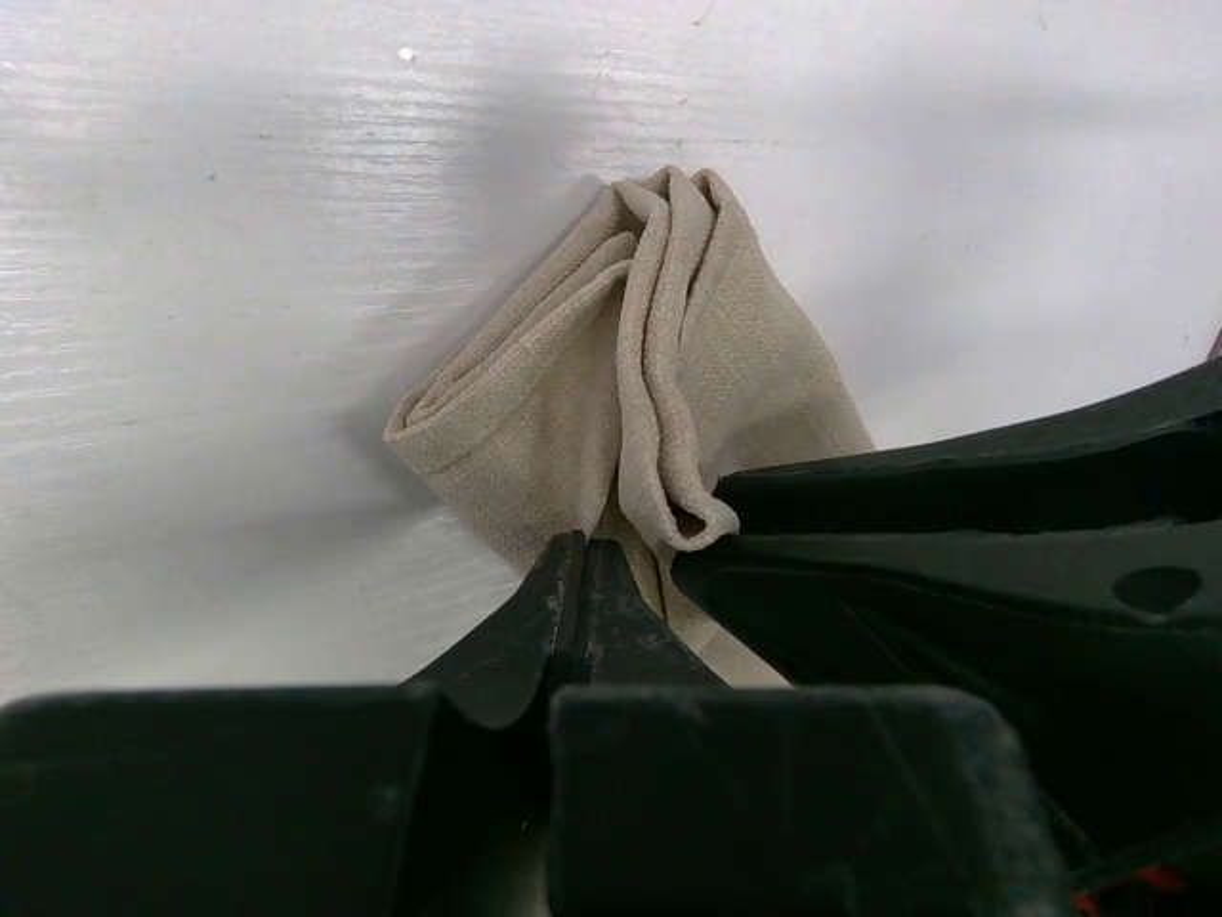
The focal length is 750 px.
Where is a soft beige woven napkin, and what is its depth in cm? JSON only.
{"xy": [652, 367], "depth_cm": 14.2}
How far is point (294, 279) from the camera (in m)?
0.14
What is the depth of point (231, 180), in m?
0.13
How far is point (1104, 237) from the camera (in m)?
0.27
